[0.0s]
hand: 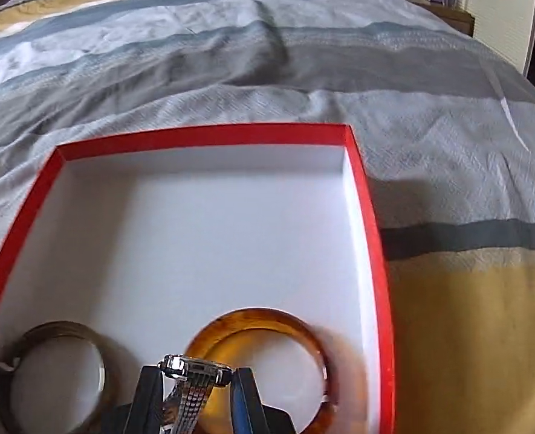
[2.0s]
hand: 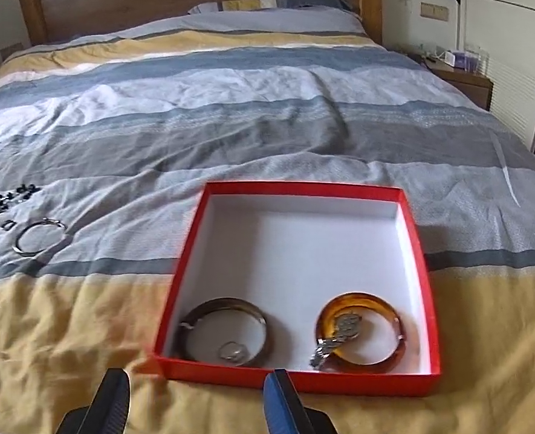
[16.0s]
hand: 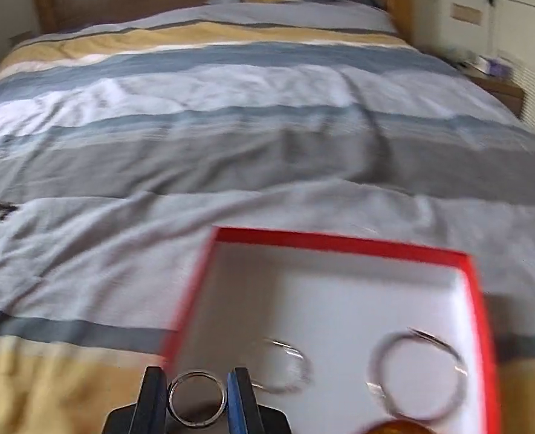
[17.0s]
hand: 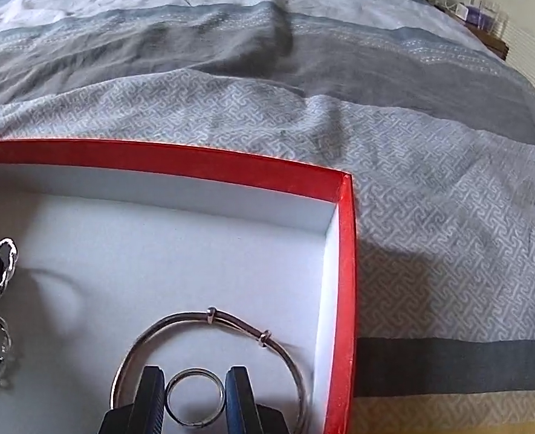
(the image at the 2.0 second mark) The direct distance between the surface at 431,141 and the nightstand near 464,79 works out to 131.2 cm.
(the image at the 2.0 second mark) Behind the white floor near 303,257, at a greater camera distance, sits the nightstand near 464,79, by 117.2 cm.
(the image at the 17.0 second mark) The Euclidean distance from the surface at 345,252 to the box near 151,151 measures 8.8 cm.
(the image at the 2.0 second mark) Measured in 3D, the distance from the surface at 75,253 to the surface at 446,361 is 37.2 cm.
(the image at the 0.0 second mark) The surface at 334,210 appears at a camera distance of 23.3 cm.
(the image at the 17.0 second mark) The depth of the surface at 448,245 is 17.1 cm.
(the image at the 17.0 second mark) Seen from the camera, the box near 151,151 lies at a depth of 15.0 cm.
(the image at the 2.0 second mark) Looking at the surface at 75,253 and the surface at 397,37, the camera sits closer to the surface at 75,253.
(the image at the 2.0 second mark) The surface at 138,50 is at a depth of 131.6 cm.
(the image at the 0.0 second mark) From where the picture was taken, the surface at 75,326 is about 17.6 cm away.
